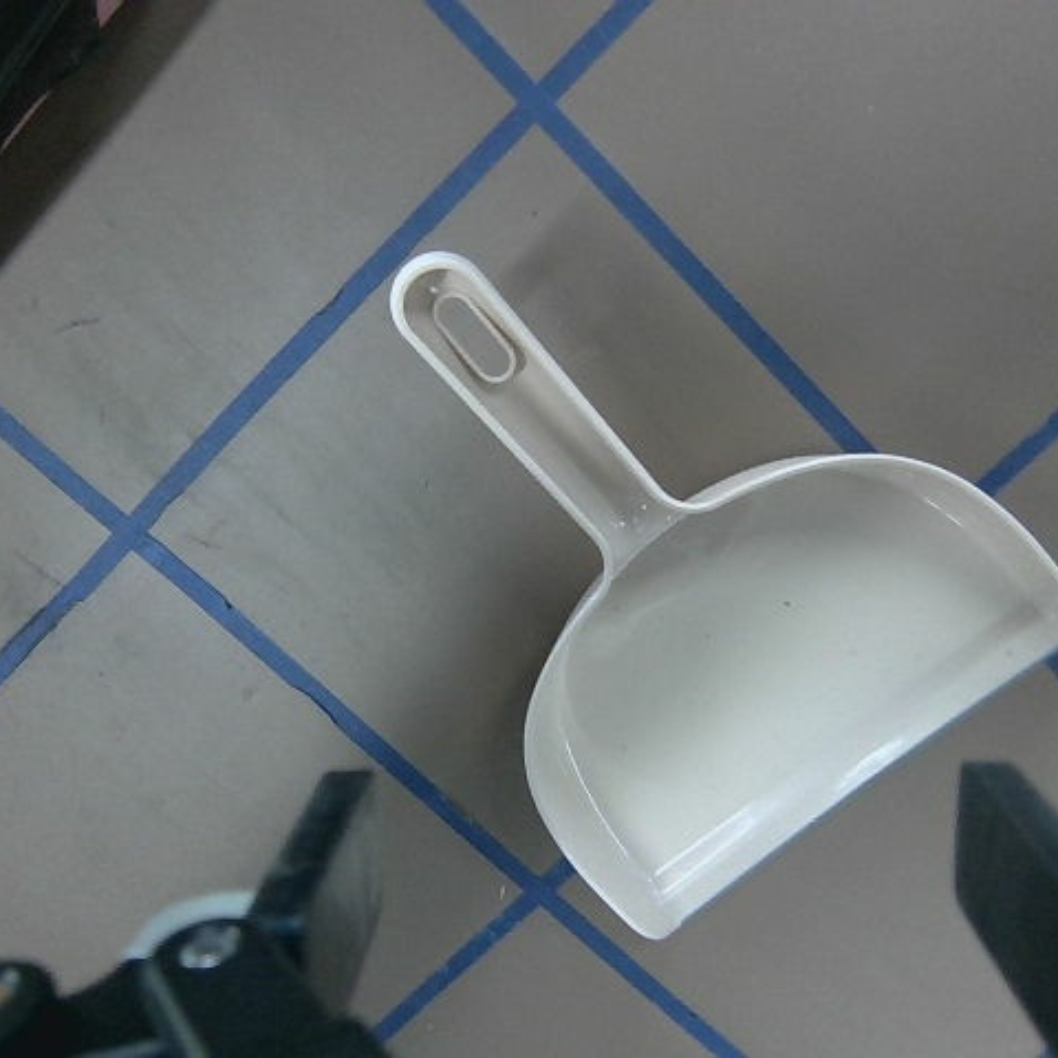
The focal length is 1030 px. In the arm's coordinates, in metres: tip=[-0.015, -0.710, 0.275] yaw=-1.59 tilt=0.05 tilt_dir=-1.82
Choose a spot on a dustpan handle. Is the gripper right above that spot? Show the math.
Dustpan handle: at (455, 318)
Where the gripper would land: (607, 485)
Error right in the picture ≈ -0.059 m
Error up in the picture ≈ 0.066 m
Picture right, in the arm's axes = (cos(yaw), sin(yaw)) = (cos(-1.59), sin(-1.59)) = (-0.019, -1.000)
Picture up, in the arm's axes = (-sin(yaw), cos(yaw)) = (1.000, -0.019)
Move = error right * picture right + error up * picture up = -0.059 * (-0.019, -1.000) + 0.066 * (1.000, -0.019) = (0.067, 0.058) m
Target = tip + move = (-0.015, -0.710) + (0.067, 0.058) = (0.052, -0.652) m
Length of the move = sqrt(0.067^2 + 0.058^2) = 0.089 m
Lined up (within 0.02 m)? 0.089 >= 0.02, so no
